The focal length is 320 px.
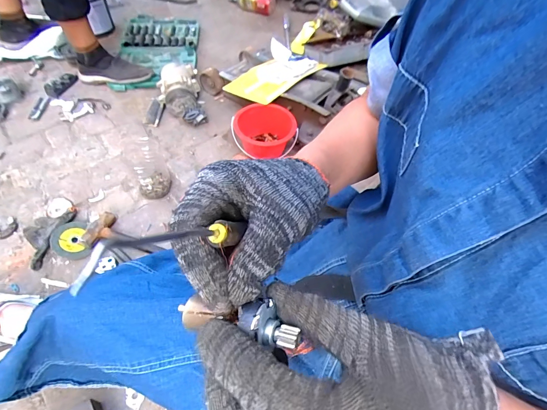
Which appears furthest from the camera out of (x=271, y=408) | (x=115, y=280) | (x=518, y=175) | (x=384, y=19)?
(x=384, y=19)

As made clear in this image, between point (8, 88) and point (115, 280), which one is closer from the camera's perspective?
point (115, 280)

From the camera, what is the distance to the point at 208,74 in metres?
1.119

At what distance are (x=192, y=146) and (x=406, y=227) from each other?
0.888m

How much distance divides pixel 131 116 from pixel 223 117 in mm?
305

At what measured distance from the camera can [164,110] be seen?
1.076m

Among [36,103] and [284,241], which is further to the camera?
[36,103]

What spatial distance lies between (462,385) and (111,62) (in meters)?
1.289

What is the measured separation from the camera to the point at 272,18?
1578 mm

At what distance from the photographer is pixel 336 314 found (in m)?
0.168

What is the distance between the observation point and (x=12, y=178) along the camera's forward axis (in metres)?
0.892

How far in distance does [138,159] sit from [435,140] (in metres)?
0.920

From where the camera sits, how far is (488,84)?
180 millimetres

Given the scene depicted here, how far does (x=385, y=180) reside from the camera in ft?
0.993

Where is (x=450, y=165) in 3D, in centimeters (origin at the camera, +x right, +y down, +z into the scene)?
(11.3, -2.6, 20.4)

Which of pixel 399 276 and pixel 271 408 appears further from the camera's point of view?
pixel 399 276

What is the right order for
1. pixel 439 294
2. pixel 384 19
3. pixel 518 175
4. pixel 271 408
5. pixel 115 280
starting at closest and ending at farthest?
pixel 271 408 < pixel 518 175 < pixel 439 294 < pixel 115 280 < pixel 384 19

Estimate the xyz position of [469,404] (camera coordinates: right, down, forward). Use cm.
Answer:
(9.1, 9.3, 14.8)

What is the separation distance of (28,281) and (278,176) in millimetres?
808

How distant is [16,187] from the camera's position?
34.50 inches

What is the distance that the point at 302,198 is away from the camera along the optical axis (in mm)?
201

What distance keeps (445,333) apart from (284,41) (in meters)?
1.650

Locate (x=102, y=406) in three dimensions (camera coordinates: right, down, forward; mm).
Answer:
(-330, 388, 614)
